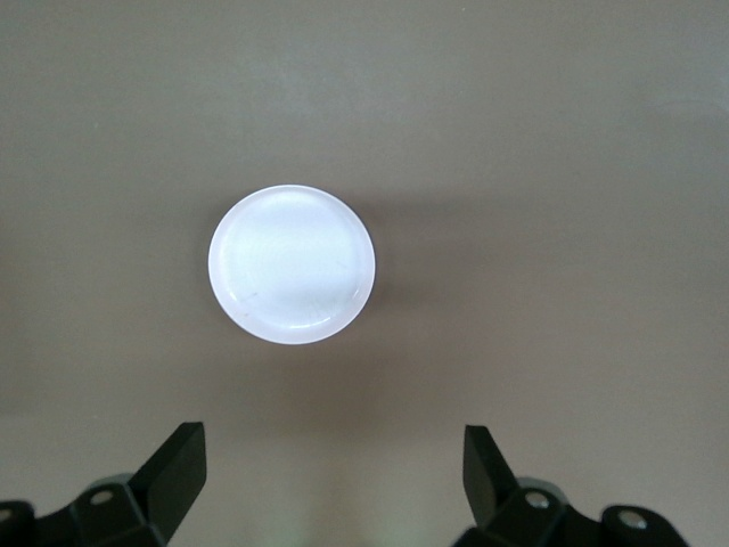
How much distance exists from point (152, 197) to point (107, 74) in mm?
127

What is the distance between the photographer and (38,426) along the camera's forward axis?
53.9 cm

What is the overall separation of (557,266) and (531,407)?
195 mm

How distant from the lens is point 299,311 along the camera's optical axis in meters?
0.527

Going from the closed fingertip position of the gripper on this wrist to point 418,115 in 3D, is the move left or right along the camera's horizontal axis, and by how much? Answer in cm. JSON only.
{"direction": "right", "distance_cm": 6.7}

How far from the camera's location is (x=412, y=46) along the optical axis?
1.504ft

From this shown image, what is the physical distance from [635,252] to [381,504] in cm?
47.2

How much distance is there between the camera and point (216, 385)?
0.545m

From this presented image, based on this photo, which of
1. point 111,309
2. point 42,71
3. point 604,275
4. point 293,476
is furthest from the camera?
point 293,476

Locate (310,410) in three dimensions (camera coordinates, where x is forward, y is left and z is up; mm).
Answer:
(564, 73, -174)

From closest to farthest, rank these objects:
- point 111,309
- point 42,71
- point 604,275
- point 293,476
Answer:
point 42,71
point 111,309
point 604,275
point 293,476

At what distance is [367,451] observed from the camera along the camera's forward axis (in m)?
0.587

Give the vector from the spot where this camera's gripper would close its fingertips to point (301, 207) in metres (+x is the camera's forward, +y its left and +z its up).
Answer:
(0.329, 0.063, 0.135)

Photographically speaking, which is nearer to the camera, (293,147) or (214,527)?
(293,147)

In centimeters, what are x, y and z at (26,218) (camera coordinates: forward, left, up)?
(47.3, 36.9, 6.2)

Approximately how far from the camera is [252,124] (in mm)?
467

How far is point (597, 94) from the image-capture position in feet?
1.599

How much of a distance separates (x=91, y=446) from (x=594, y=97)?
734 millimetres

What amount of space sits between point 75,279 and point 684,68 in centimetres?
72.3

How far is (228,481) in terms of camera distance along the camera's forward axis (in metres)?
0.582

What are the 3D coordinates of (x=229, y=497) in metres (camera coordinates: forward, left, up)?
(0.590, 0.186, -0.299)

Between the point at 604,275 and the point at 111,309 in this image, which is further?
the point at 604,275

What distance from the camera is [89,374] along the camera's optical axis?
527 mm

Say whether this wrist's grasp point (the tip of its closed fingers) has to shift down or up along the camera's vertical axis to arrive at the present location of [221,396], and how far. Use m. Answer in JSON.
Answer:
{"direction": "down", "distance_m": 0.091}

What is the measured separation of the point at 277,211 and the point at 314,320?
13.7 centimetres

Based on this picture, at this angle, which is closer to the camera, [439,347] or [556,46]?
[556,46]

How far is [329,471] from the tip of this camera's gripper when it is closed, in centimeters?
47.4
